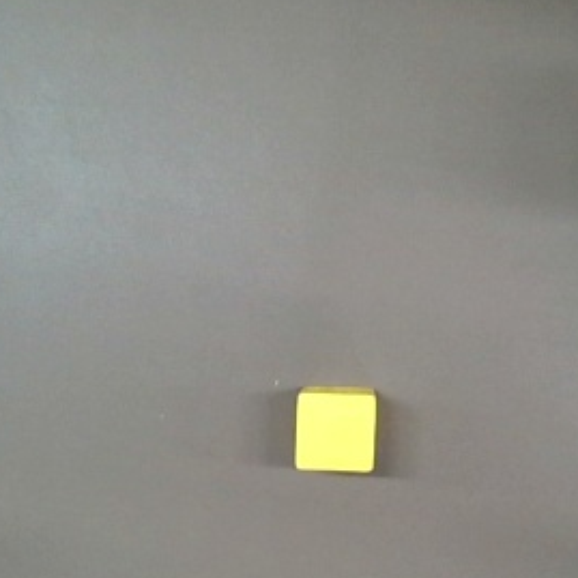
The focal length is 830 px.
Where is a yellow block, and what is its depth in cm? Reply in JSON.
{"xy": [336, 417], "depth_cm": 52.8}
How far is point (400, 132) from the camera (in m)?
0.558
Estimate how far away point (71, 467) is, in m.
0.583
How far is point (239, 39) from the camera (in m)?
0.554
